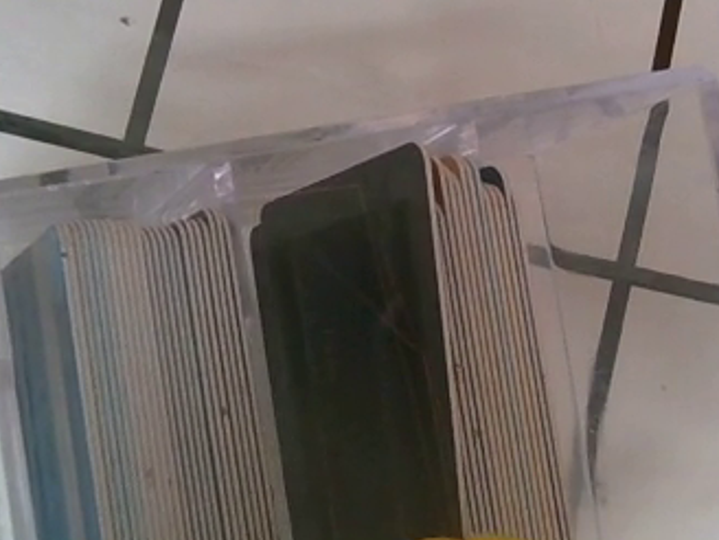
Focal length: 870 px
Looking through the camera, point [555, 315] is about seventeen centimetres away.
The distance from the camera to point [272, 350] is eleven centimetres.
The camera sees point [606, 468] at a depth of seventeen centimetres.
